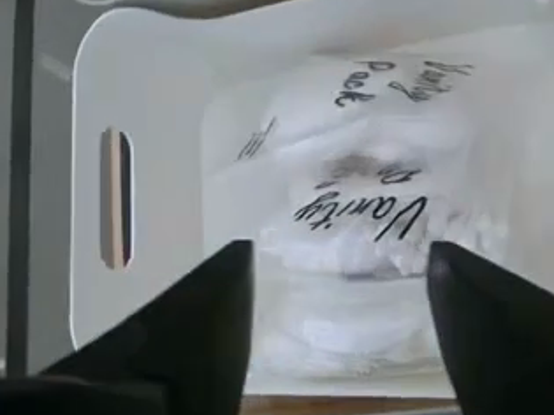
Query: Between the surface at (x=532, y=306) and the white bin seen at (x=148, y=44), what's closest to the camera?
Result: the surface at (x=532, y=306)
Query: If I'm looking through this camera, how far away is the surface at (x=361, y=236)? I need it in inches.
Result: 6.6in
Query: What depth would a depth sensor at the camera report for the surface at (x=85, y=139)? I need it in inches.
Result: 8.6in
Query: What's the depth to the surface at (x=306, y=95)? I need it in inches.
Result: 7.9in
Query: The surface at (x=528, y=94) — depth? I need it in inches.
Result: 8.6in
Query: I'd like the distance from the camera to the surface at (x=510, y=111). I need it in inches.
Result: 8.7in
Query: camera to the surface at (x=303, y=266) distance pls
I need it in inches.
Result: 6.9in
